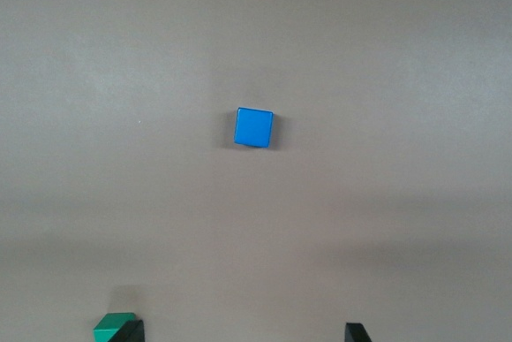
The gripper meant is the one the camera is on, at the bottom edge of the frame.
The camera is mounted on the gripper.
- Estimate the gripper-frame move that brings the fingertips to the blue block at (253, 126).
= left by 10 millimetres / up by 135 millimetres / forward by 332 millimetres
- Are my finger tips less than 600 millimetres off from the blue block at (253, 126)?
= yes
